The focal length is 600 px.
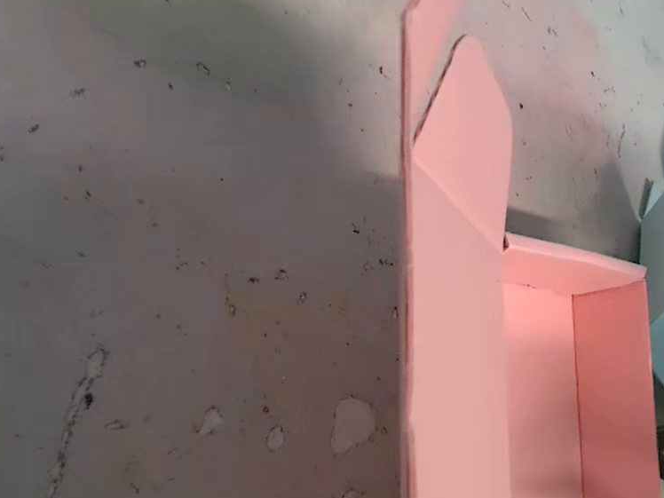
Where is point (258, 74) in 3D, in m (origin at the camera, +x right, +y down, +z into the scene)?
(-0.025, -0.059, 0.233)

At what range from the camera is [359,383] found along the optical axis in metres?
0.226

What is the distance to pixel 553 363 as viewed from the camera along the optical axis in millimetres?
278

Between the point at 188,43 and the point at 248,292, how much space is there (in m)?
0.082

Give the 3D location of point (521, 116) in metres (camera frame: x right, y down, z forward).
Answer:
(0.107, -0.067, 0.329)

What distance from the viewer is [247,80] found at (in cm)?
22.9

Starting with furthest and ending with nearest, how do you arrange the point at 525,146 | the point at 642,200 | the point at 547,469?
the point at 642,200
the point at 525,146
the point at 547,469

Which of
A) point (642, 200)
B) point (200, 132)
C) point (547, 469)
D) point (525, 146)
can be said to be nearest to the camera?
point (200, 132)

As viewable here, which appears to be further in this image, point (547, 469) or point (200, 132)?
point (547, 469)

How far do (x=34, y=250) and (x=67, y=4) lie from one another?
72 mm

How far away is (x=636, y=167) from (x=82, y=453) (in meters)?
0.379

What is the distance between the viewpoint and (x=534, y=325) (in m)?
0.276

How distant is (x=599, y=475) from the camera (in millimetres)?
266

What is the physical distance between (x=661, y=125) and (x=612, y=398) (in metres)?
0.265

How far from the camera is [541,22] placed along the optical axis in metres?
0.364

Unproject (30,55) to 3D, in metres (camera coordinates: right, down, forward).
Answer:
(-0.084, -0.050, 0.188)

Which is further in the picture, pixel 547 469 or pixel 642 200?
pixel 642 200

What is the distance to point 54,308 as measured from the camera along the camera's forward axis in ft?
0.574

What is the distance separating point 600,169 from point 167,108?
0.278 metres

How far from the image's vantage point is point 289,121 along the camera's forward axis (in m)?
0.236

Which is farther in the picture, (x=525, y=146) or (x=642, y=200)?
(x=642, y=200)

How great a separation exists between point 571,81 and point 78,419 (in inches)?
13.02

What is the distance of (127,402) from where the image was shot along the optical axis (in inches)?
7.04
